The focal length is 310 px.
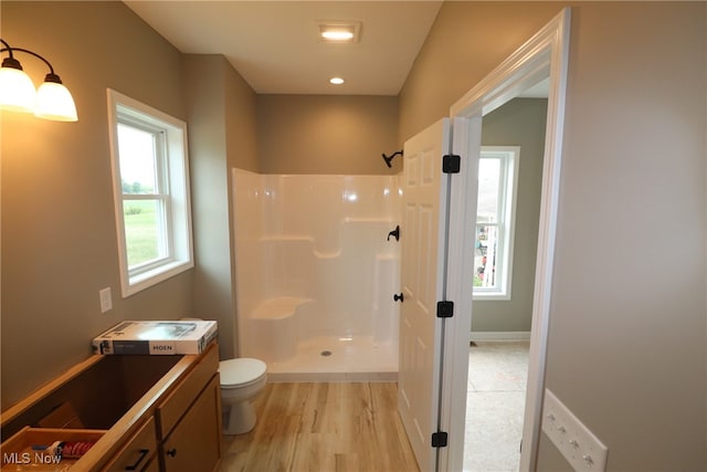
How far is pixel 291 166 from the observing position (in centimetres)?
340

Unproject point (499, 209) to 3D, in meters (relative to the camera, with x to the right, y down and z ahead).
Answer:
(1.67, -0.30, 3.58)

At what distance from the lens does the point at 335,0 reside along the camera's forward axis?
168cm

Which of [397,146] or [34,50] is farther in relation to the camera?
[397,146]

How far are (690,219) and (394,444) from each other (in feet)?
7.18

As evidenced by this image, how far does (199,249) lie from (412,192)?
5.56 feet

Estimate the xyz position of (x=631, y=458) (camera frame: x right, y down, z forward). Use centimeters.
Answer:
(54, 43, 61)

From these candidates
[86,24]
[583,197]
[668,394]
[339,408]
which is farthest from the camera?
[339,408]

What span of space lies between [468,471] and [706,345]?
1914mm

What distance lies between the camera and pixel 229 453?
2.05 meters

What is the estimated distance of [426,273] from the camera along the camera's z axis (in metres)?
1.74

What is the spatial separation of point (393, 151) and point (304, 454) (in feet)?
9.19

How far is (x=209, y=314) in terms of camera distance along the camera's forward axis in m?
2.48

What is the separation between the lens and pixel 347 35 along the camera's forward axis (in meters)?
2.06

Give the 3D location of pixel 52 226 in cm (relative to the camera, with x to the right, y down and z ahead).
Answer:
(-125, -4, 130)

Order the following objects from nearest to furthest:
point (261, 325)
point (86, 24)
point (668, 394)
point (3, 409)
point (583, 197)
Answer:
1. point (668, 394)
2. point (583, 197)
3. point (3, 409)
4. point (86, 24)
5. point (261, 325)

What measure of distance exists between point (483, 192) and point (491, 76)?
2.68 metres

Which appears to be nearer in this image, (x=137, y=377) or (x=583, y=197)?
(x=583, y=197)

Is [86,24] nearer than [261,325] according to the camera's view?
Yes

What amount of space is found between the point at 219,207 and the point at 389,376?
2094 mm

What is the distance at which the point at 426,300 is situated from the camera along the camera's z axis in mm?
1738

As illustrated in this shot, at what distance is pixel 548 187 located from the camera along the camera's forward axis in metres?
0.79

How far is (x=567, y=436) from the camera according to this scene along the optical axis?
2.49 ft
